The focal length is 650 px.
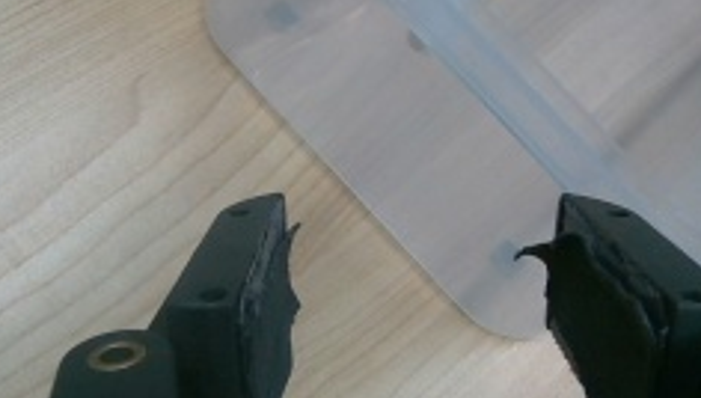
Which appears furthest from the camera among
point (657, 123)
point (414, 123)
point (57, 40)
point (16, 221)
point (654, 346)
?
point (657, 123)

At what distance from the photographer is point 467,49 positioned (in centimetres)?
13.1

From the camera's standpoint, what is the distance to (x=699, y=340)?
0.240 feet

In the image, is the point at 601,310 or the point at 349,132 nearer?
the point at 601,310

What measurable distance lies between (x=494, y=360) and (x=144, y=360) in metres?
0.16

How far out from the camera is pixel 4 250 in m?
0.19

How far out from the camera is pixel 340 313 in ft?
0.67

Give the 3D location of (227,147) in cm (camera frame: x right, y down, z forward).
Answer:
(-4.1, -1.7, 21.8)

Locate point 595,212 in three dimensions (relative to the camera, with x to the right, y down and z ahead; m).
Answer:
(0.038, 0.002, 0.098)

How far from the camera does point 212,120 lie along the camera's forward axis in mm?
221

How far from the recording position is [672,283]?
7.7 centimetres

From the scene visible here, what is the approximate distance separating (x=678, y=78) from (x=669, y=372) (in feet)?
0.78

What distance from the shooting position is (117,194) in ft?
0.67

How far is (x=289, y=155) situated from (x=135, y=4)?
7.5 cm

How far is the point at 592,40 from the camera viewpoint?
0.889 ft

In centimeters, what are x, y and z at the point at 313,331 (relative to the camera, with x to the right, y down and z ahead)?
(-1.1, 4.2, 20.2)

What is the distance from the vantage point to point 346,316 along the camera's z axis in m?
0.20

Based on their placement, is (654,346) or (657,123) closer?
(654,346)

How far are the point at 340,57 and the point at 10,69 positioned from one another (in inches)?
4.32

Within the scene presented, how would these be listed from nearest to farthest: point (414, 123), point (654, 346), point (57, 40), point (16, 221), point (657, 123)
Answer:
point (654, 346) → point (414, 123) → point (16, 221) → point (57, 40) → point (657, 123)

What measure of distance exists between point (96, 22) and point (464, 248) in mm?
144

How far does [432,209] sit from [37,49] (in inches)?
5.44

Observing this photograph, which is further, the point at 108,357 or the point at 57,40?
the point at 57,40
